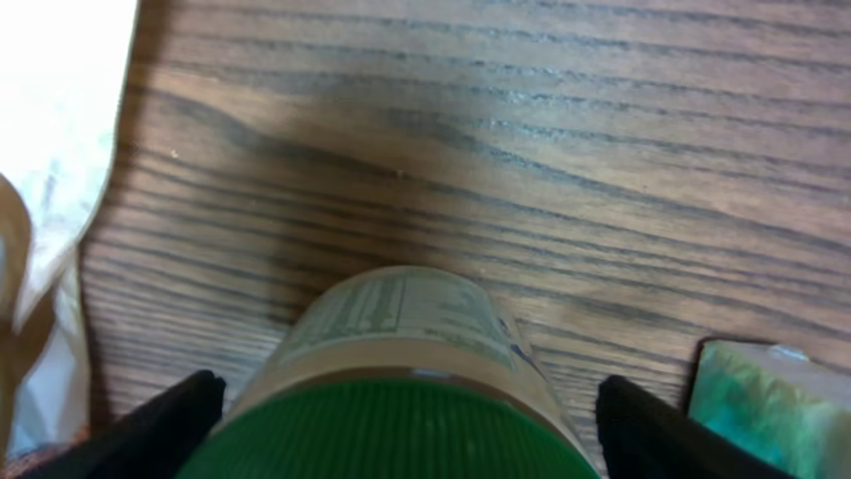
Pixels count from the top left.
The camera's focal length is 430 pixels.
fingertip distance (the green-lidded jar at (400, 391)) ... 3.6cm.
